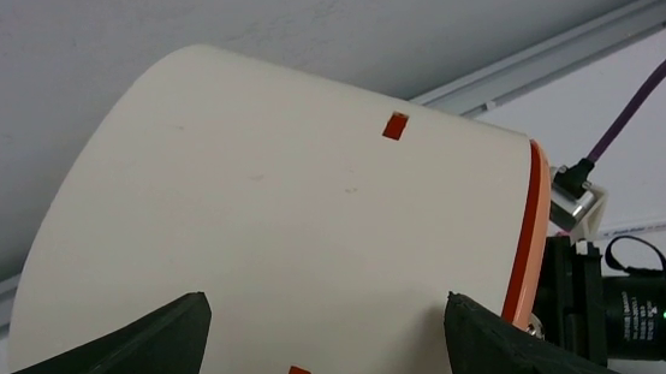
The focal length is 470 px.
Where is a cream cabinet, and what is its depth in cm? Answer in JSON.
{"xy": [279, 257], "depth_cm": 15.7}
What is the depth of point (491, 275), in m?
0.154
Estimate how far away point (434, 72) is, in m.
0.510
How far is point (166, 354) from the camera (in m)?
0.117
